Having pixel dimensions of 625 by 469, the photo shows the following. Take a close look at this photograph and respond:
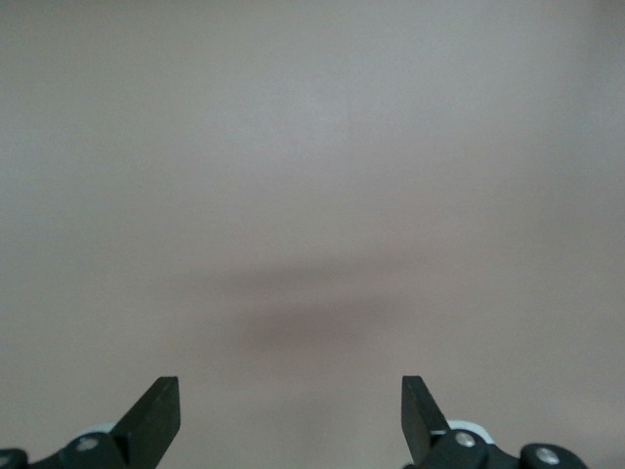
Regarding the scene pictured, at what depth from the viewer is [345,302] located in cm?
58.9

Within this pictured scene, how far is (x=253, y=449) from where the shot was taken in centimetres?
62.6

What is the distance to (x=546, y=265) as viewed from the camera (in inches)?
23.03

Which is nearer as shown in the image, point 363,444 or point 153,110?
point 153,110

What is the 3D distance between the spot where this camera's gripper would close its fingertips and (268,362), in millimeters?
463

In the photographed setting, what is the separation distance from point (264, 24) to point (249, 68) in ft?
0.21

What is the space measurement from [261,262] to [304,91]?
0.847ft

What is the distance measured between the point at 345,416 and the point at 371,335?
5.76 inches

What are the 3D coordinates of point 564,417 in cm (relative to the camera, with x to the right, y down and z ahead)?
(41.6, 29.8, 62.5)

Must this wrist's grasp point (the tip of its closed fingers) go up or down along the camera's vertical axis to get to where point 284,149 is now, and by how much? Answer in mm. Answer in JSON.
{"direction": "up", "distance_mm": 193}

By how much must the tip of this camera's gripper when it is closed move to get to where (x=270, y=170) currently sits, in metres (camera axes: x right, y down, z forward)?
(-0.057, -0.163, 0.393)

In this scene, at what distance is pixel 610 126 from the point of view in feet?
1.82

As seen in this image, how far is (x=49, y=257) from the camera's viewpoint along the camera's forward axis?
0.57m

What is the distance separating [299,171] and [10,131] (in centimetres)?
42.1

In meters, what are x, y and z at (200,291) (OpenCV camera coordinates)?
(-0.177, 0.082, 0.583)

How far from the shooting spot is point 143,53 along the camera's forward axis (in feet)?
1.74

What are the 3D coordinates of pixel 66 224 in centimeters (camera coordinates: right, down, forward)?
(-37.4, -2.2, 56.5)

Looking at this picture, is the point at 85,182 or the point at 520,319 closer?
the point at 85,182

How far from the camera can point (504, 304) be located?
1.948ft

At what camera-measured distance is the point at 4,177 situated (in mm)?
553

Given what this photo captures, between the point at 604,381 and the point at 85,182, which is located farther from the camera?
the point at 604,381

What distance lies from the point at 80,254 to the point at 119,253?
0.06m

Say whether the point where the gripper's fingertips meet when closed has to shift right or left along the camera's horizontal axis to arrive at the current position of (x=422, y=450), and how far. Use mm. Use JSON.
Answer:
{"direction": "right", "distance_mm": 45}

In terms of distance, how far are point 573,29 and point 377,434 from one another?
68.1cm

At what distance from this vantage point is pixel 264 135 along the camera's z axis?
549mm
